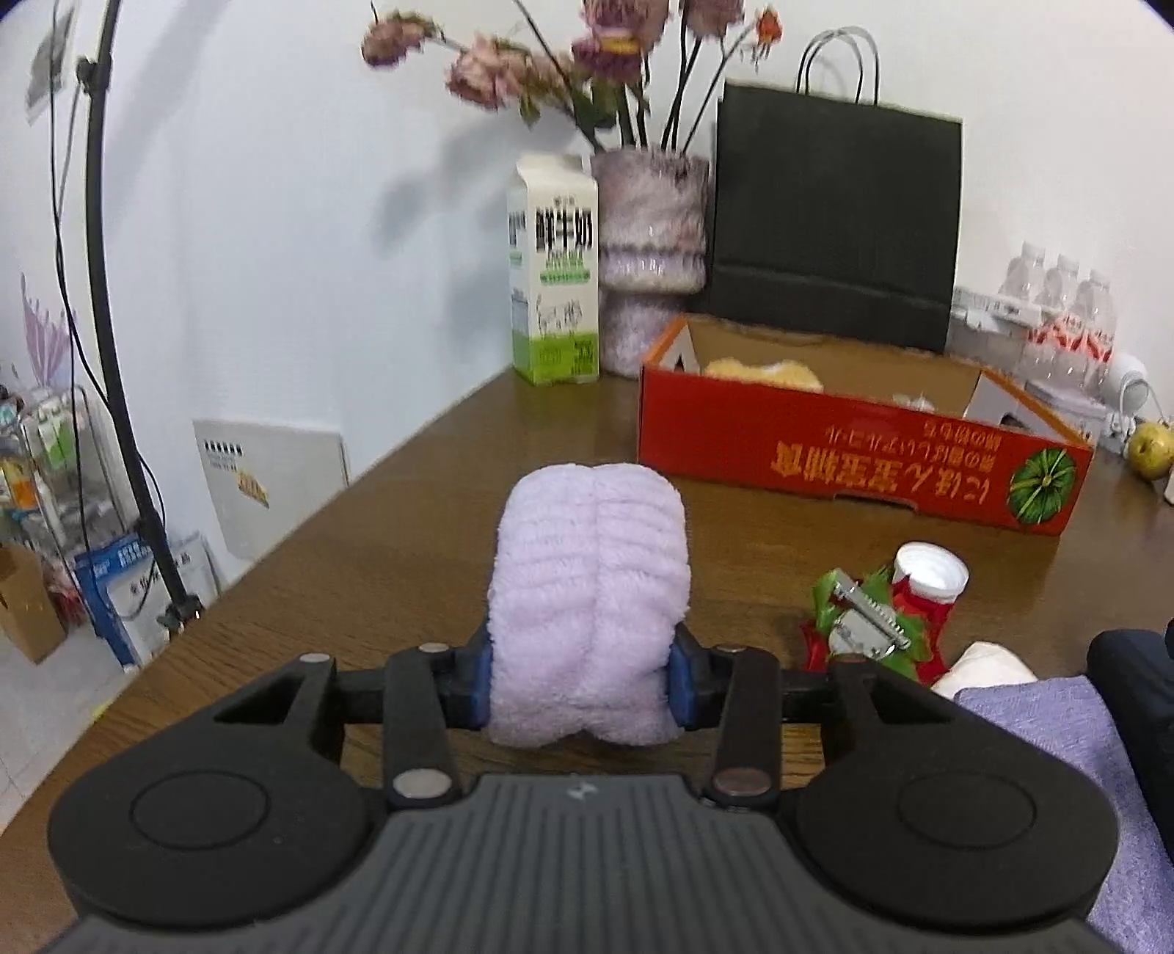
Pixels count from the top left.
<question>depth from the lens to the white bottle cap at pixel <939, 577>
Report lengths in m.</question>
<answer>0.224 meters.</answer>
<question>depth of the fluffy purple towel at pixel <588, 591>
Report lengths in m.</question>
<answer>0.125 meters.</answer>
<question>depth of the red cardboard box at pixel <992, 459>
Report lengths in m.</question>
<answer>0.278 meters.</answer>
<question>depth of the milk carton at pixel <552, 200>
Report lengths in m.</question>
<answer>0.460 meters.</answer>
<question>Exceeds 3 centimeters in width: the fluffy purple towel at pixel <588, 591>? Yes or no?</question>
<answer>Yes.</answer>
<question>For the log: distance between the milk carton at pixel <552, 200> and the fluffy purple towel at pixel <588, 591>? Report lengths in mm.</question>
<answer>446 millimeters.</answer>
